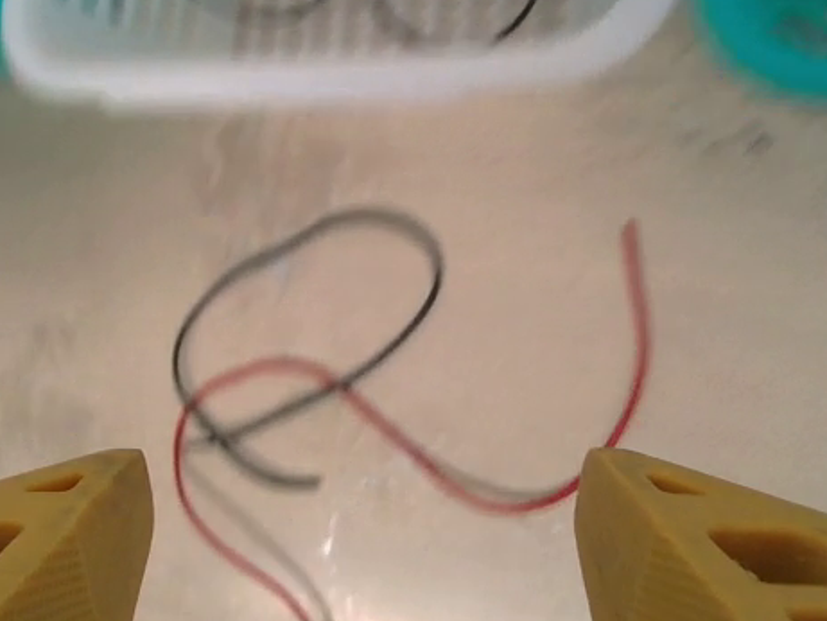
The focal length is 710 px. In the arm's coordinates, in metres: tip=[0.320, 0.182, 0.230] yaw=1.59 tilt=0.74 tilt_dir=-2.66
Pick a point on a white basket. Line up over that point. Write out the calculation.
White basket: at (95, 29)
Spot straight below the gripper: (565, 396)
Error right in the image ≈ -0.188 m
Error up in the image ≈ 0.161 m
Image right, in the arm's axes = (cos(yaw), sin(yaw)) = (cos(1.59), sin(1.59)) = (-0.019, 1.000)
Image up, in the arm's axes = (-sin(yaw), cos(yaw)) = (-1.000, -0.019)
Move = error right × image right + error up × image up = -0.188 × (-0.019, 1.000) + 0.161 × (-1.000, -0.019) = (-0.157, -0.191) m
Goal = tip + move = (0.320, 0.182) + (-0.157, -0.191) = (0.163, -0.009) m
Length of the move = √((-0.157)² + (-0.191)²) = 0.247 m
Already lined up (within 0.02 m)? 0.247 ≥ 0.02, so no
